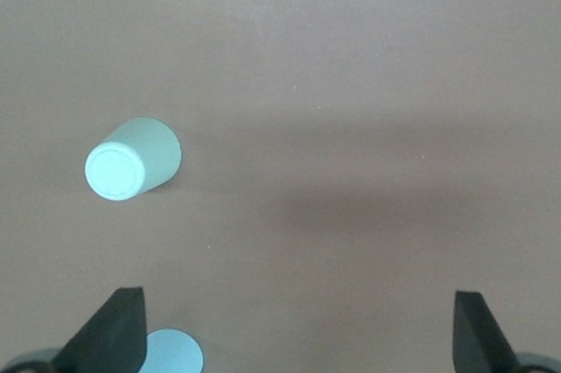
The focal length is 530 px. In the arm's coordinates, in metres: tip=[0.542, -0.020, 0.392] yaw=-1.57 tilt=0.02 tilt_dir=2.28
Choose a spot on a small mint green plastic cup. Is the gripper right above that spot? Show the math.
Small mint green plastic cup: pixel (137, 158)
Going straight down, the gripper lands at: (332, 121)
Gap right in the picture: about -0.177 m
Gap up in the picture: about -0.022 m
Picture right, in the arm's axes = (cos(yaw), sin(yaw)) = (cos(-1.57), sin(-1.57)) = (0.001, -1.000)
Picture up, in the arm's axes = (-sin(yaw), cos(yaw)) = (1.000, 0.001)
Move = gap right * picture right + gap up * picture up = -0.177 * (0.001, -1.000) + (-0.022) * (1.000, 0.001) = (-0.022, 0.177) m
New position = tip + move = (0.542, -0.020) + (-0.022, 0.177) = (0.520, 0.157) m
Distance to move = sqrt((-0.022)^2 + 0.177^2) = 0.178 m
Lined up (within 0.02 m)? 0.178 >= 0.02, so no
